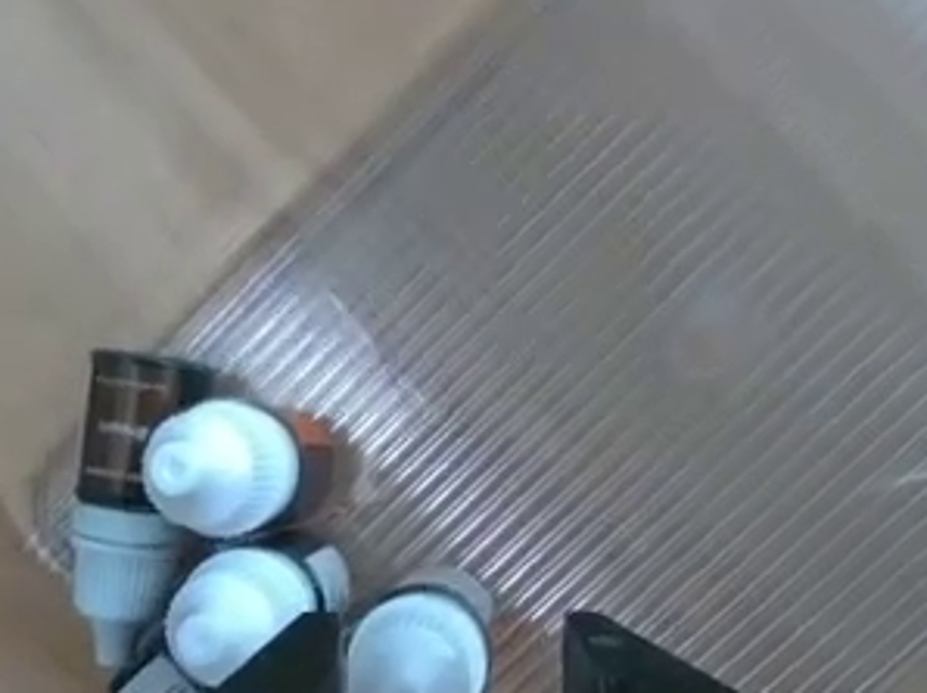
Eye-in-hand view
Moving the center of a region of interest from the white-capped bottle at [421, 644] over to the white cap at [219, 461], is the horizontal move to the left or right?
left
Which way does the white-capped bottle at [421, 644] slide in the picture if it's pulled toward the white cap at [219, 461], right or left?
left
